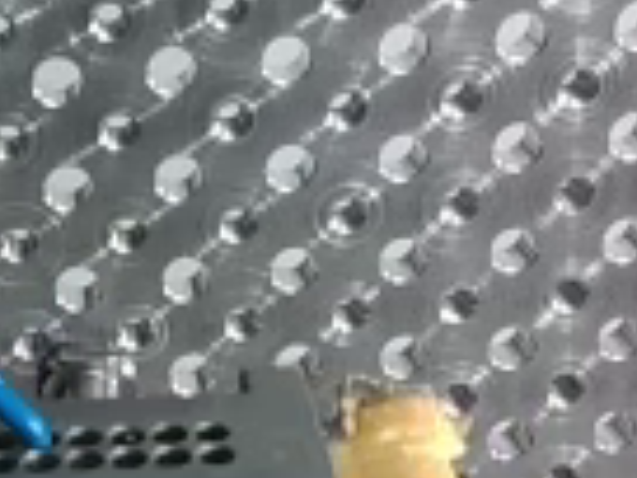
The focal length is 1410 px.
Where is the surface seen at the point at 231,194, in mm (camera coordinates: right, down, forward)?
(-15, -8, 257)

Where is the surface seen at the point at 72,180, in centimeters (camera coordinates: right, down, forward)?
(-4.4, -1.1, 25.0)

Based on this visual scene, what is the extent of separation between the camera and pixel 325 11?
0.812 feet

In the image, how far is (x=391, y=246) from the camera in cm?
26.7

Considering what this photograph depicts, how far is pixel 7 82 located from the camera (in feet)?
0.789

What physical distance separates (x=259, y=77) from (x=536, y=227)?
6.0cm

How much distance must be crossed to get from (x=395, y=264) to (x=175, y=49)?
0.194 feet

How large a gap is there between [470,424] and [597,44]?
0.077 m

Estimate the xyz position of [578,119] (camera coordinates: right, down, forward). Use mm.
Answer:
(45, -21, 265)

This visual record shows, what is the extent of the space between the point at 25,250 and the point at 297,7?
6.6 centimetres

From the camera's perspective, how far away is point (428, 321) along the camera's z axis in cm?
27.5

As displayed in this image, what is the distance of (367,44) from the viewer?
0.251 metres

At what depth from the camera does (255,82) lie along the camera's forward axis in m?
0.250

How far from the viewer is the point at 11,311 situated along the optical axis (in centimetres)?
25.7

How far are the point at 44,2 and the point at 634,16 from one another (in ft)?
0.336

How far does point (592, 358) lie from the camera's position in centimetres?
28.4

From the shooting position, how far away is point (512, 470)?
29.1 cm
